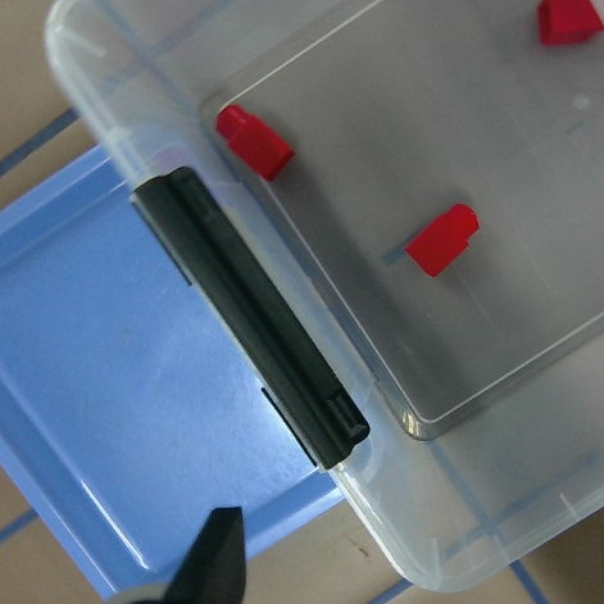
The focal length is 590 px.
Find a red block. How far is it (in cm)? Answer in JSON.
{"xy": [437, 245], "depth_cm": 45.3}
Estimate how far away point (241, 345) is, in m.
0.318
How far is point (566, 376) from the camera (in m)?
0.503
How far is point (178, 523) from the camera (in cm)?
50.6
